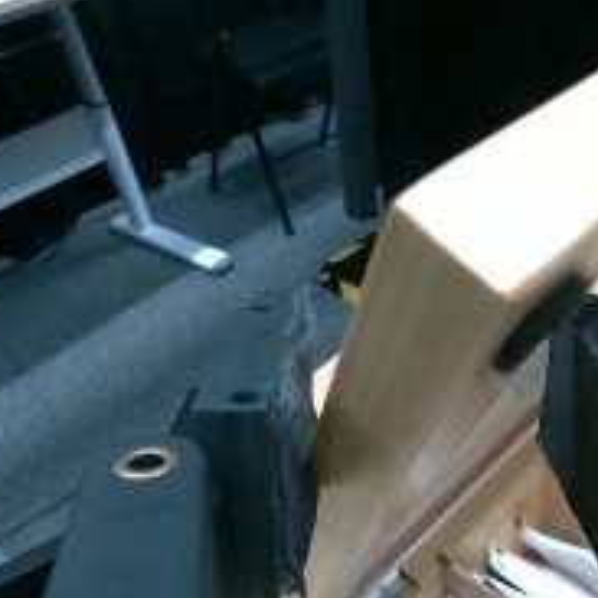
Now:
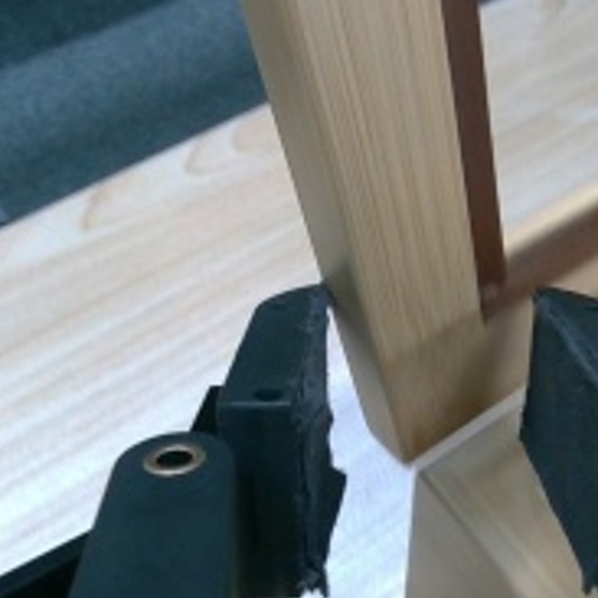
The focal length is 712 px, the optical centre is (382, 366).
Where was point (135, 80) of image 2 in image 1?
[91, 390]
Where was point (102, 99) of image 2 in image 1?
[64, 413]
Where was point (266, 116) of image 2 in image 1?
hidden
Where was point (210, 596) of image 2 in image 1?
on the gripper
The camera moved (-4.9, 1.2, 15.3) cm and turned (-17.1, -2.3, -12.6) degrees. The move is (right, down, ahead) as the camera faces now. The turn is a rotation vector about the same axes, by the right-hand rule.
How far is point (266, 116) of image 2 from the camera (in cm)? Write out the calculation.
Match in image 1: hidden, so can't triangulate
Estimated depth ≈ 27.1 cm
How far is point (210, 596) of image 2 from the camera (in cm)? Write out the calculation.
Match in image 1: it moves with the camera, so can't triangulate
Estimated depth ≈ 5.7 cm
